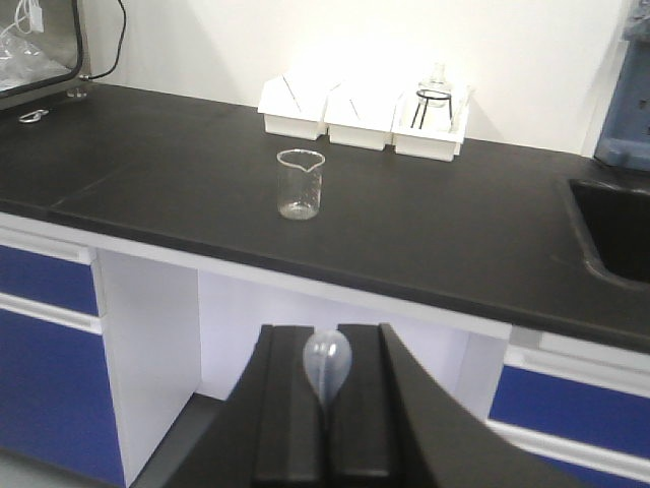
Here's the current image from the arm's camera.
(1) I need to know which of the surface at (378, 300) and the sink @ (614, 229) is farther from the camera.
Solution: The sink @ (614, 229)
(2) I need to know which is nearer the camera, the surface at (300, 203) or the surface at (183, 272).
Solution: The surface at (300, 203)
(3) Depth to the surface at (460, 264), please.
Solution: 72.8 centimetres
